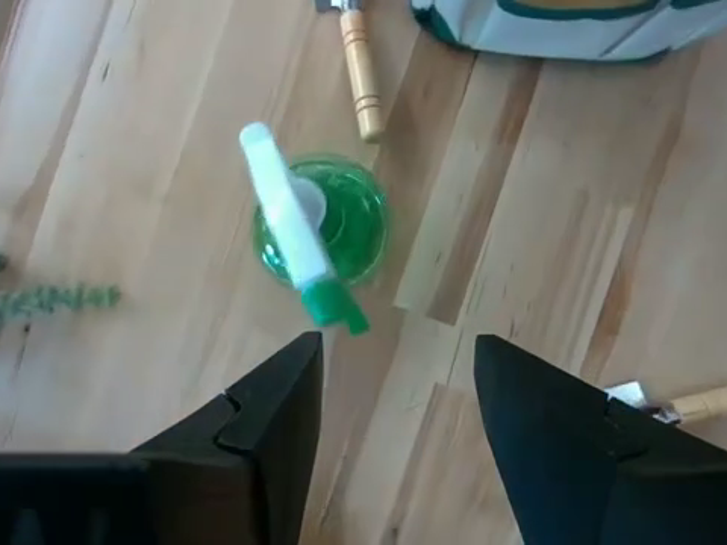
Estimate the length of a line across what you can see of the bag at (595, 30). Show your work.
True size ≈ 16.7 cm
Opposite edges: (429, 30), (717, 30)
Apparent size = 717 - 429 = 288 px
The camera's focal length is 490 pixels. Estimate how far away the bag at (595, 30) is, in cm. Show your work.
Distance from the camera = focal length * true size / apparent size = 490 * 16.7 / 288 = 28.4 cm
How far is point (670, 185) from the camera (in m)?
0.325
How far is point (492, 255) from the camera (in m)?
0.336
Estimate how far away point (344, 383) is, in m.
0.344
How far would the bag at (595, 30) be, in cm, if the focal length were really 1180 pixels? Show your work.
Distance from the camera = focal length * true size / apparent size = 1180 * 16.7 / 288 = 68.4 cm
